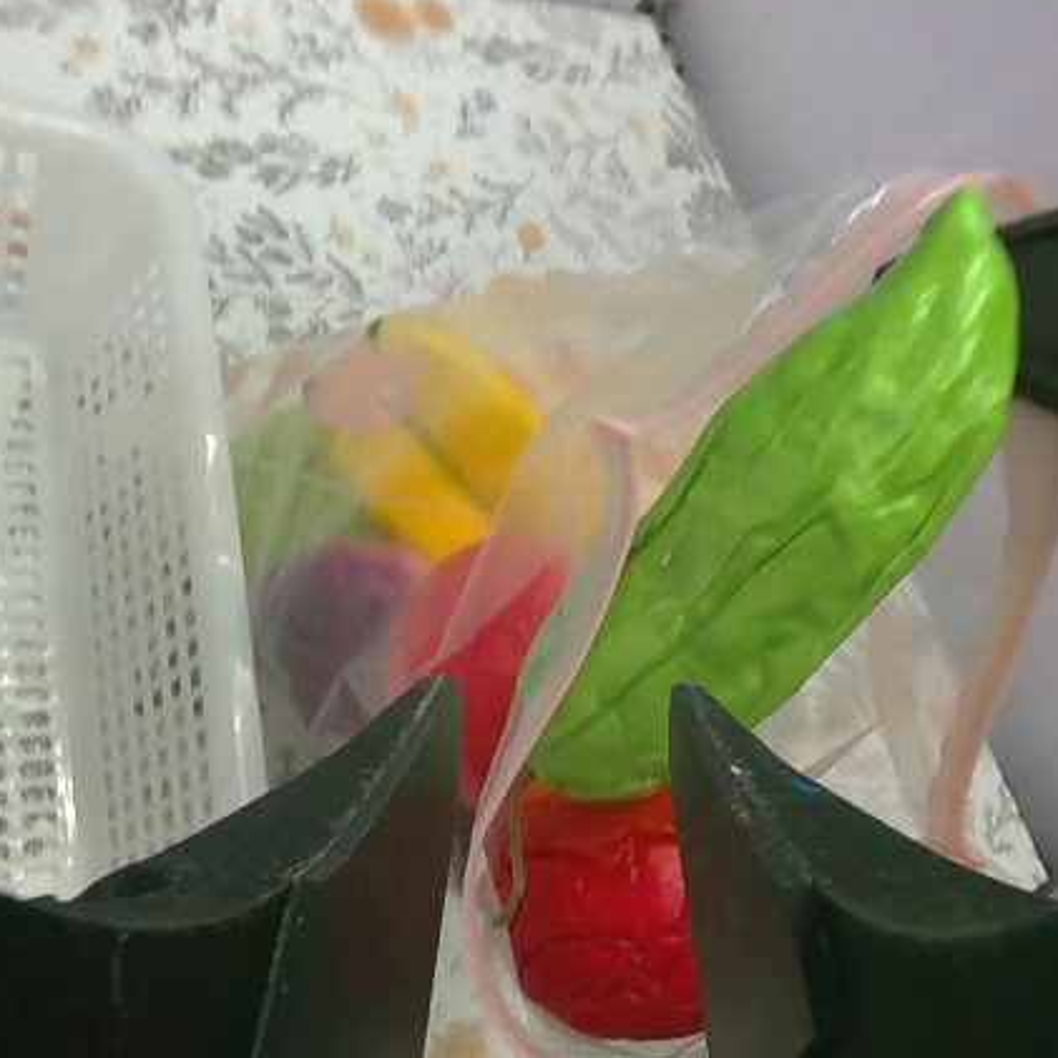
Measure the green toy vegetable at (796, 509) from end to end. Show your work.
True span ≈ 12.2 cm
Edges: (544, 777), (1015, 277)
Apparent span = √((1015 − 544)² + (777 − 277)²) = 687 px
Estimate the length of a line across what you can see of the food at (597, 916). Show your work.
True span ≈ 4.7 cm
Edges: (581, 803), (616, 1039)
Apparent span = √((616 − 581)² + (1039 − 803)²) = 239 px
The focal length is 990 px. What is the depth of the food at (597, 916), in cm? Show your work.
Distance = focal length × true span / apparent span = 990 × 4.7 / 239 = 19.5 cm
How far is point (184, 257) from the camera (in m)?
0.358
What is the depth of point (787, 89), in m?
0.743
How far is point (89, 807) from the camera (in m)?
0.370
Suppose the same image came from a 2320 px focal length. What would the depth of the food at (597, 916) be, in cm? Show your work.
Distance = focal length × true span / apparent span = 2320 × 4.7 / 239 = 45.6 cm
